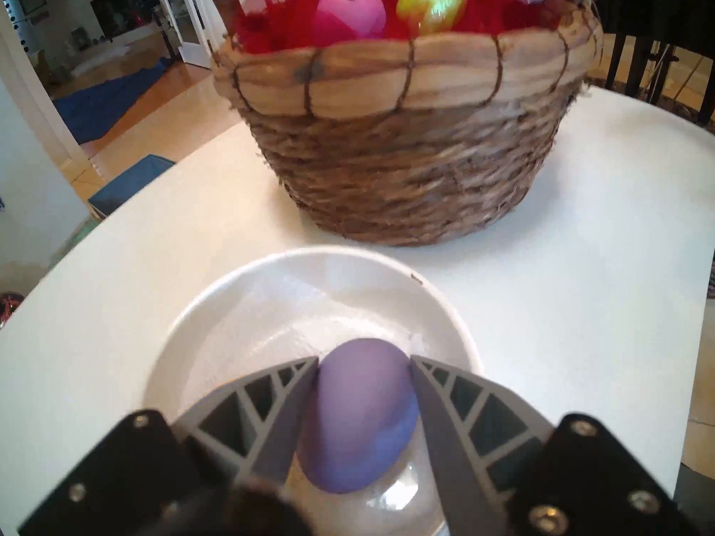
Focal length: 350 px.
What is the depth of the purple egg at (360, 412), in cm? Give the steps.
Actual size ≈ 5.7 cm
Edges: (340, 494), (380, 339)
Size in the image = √((380 − 340)² + (494 − 339)²) = 160 px
Depth = focal length × actual size / size in the image = 350 × 5.7 / 160 = 12.5 cm
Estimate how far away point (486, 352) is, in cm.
18.1
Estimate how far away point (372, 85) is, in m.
0.14
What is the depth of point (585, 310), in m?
0.19
